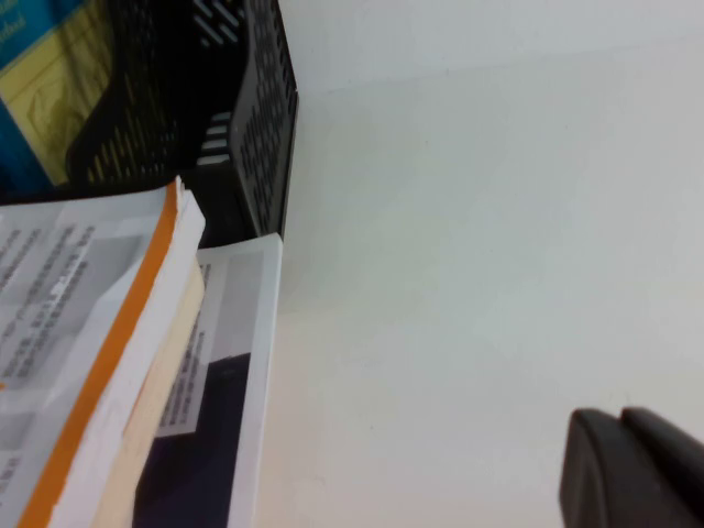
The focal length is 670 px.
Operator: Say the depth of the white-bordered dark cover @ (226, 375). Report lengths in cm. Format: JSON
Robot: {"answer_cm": 28.7}
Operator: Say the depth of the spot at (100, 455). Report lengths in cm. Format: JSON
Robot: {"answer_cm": 19.3}
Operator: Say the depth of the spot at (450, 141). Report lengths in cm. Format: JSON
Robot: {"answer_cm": 49.0}
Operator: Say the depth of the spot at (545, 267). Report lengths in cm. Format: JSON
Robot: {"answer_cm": 37.8}
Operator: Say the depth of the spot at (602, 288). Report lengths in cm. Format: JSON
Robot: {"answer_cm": 36.0}
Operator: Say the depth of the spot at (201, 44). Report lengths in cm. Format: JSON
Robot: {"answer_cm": 54.2}
